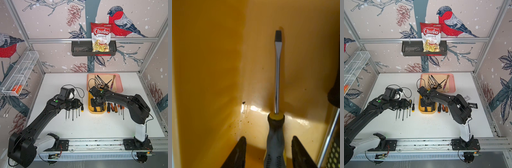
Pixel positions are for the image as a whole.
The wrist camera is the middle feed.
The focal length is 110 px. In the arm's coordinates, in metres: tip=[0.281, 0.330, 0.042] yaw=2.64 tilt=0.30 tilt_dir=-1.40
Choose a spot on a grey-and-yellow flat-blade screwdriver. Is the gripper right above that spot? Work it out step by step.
Grey-and-yellow flat-blade screwdriver: pixel (277, 84)
Where the gripper would land: (270, 132)
Error right in the picture ≈ 0.005 m
Error up in the picture ≈ 0.043 m
Picture right, in the arm's axes = (cos(yaw), sin(yaw)) = (cos(2.64), sin(2.64)) = (-0.877, 0.481)
Picture up, in the arm's axes = (-sin(yaw), cos(yaw)) = (-0.481, -0.877)
Move = error right · picture right + error up · picture up = 0.005 · (-0.877, 0.481) + 0.043 · (-0.481, -0.877) = (-0.025, -0.035) m
Goal = tip + move = (0.281, 0.330) + (-0.025, -0.035) = (0.256, 0.295) m
Distance to move = √((-0.025)² + (-0.035)²) = 0.043 m
Lined up (within 0.02 m)? 0.043 ≥ 0.02, so no
